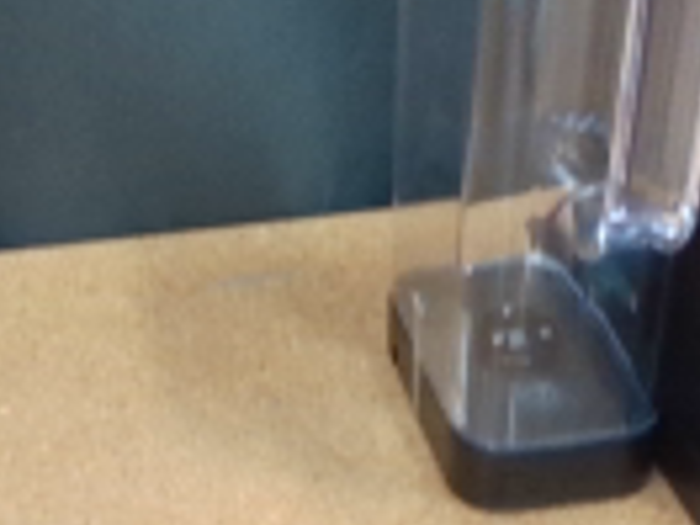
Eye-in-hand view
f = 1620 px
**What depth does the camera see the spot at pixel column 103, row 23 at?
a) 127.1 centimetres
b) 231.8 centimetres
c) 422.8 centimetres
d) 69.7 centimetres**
d) 69.7 centimetres

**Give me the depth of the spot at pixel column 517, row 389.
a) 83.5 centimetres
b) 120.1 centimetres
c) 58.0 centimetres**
c) 58.0 centimetres

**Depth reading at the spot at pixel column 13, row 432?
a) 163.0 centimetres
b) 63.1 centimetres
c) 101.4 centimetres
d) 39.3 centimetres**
b) 63.1 centimetres

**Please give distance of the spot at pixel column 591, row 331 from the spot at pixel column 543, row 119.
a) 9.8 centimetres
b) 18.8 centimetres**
a) 9.8 centimetres

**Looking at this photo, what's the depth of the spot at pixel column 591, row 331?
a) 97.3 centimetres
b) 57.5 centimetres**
b) 57.5 centimetres

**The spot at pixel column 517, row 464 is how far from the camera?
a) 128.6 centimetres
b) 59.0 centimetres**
b) 59.0 centimetres

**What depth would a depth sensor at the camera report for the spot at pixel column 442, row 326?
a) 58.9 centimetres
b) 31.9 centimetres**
a) 58.9 centimetres

